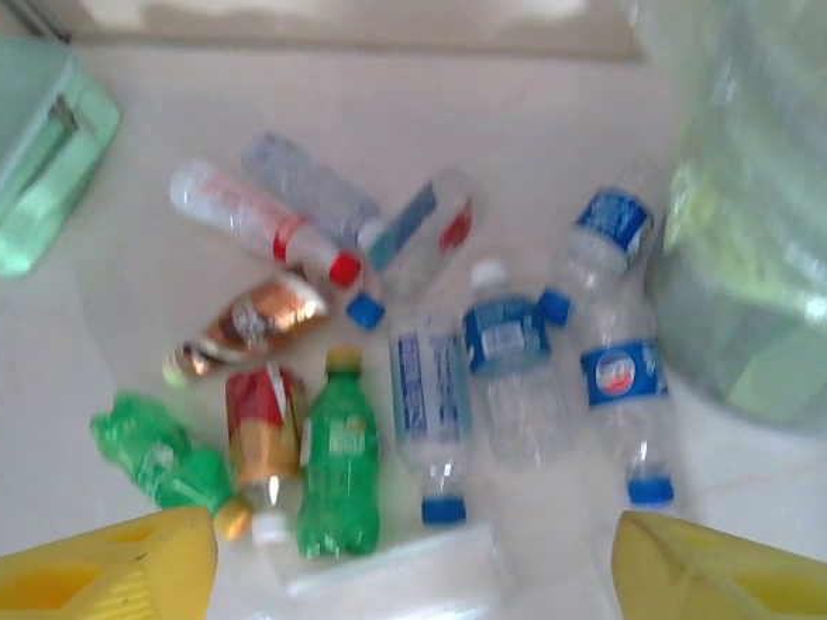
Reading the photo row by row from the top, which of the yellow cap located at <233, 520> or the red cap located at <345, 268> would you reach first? the red cap
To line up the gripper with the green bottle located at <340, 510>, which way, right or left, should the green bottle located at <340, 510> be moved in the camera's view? right
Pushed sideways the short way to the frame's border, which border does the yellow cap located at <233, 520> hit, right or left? left
